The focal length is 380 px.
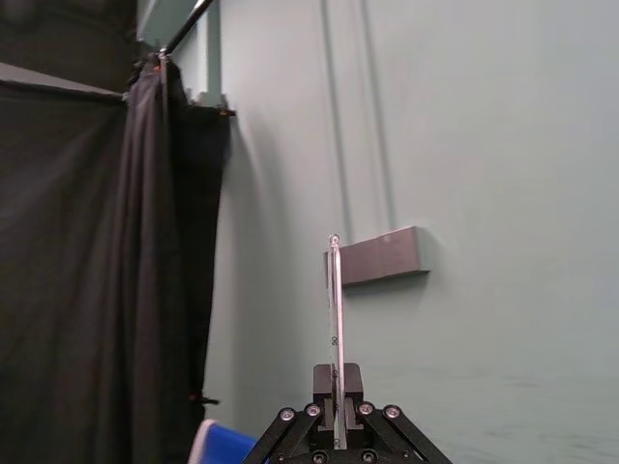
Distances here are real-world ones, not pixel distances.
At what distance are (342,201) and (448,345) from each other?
411 millimetres

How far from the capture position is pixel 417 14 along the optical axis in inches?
31.10

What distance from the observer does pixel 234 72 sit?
1.467 metres

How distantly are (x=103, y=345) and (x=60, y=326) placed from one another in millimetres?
173

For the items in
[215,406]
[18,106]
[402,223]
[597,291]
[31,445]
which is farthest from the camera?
[215,406]

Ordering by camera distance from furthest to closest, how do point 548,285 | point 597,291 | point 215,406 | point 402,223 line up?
1. point 215,406
2. point 402,223
3. point 548,285
4. point 597,291

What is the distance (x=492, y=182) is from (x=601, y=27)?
253mm

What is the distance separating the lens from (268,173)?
1.210 m

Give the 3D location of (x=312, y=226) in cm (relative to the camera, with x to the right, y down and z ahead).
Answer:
(-0.1, -3.1, 101.8)

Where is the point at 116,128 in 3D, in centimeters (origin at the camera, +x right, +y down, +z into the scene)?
(-65.7, -36.9, 126.4)

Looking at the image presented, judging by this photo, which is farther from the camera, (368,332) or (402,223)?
(368,332)

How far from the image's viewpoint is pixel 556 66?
1.896 feet

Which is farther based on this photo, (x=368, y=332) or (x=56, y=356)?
(x=56, y=356)

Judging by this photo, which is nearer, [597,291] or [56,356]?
[597,291]

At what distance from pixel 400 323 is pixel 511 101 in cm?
45.5

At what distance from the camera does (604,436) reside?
19.80 inches

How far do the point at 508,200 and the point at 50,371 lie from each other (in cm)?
119.5

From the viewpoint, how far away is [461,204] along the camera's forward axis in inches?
27.07

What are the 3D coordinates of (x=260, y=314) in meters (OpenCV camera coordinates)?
(-0.164, 0.239, 1.189)

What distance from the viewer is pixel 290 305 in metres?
1.074

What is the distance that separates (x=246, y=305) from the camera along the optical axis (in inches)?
49.63

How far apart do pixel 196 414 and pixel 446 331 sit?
0.741 meters

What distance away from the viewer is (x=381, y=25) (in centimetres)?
86.8
